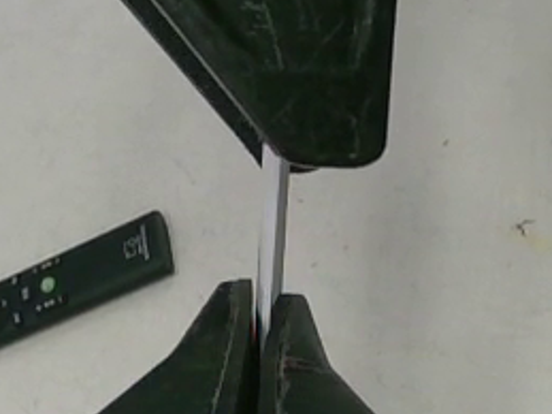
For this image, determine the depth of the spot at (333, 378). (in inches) Approximately 4.0 inches
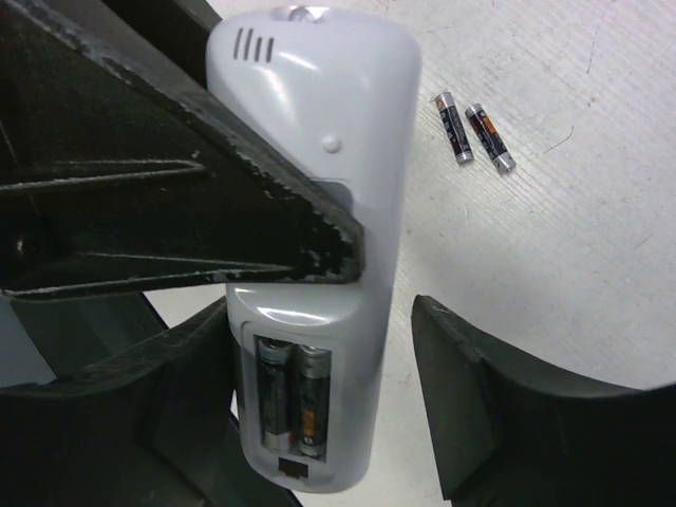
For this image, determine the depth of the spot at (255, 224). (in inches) Approximately 3.2 inches
